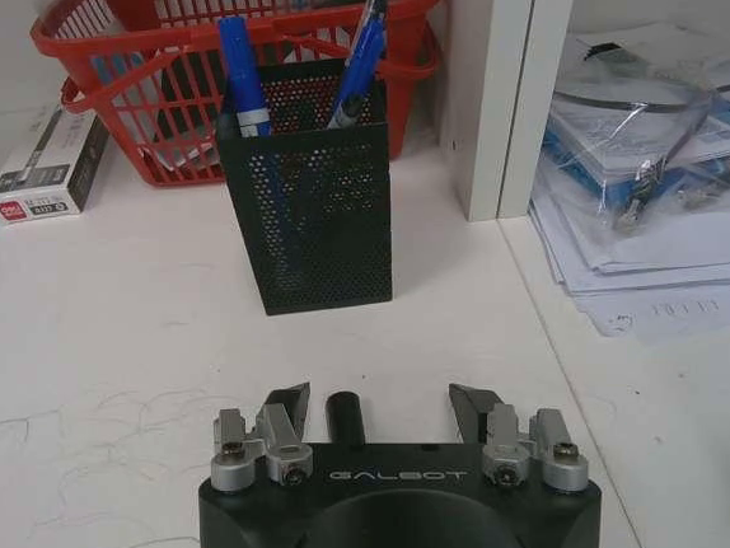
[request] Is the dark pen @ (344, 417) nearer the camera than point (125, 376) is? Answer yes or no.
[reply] yes
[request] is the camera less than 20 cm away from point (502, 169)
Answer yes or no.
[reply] no
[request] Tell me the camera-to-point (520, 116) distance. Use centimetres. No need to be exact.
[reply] That's 27 cm.
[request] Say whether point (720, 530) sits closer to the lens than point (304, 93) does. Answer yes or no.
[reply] yes
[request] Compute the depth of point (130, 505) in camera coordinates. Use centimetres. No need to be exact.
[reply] Depth: 21 cm.
